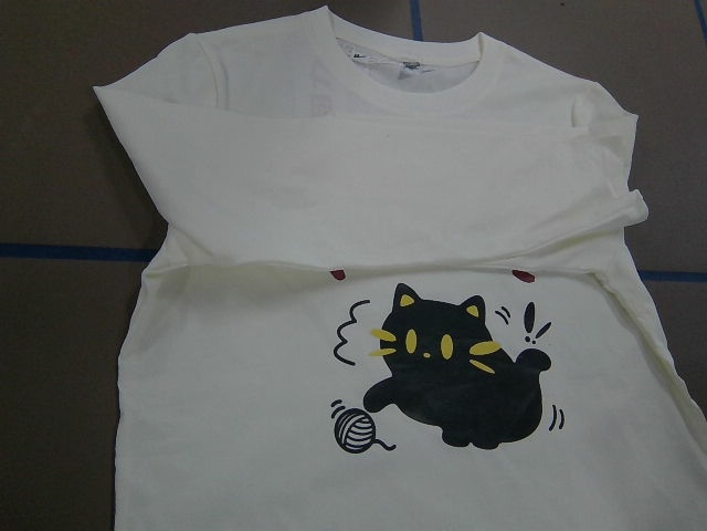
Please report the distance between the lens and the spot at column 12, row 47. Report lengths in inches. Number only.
15.5
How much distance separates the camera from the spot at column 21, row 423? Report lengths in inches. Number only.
12.6
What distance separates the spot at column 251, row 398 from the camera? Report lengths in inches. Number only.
14.2
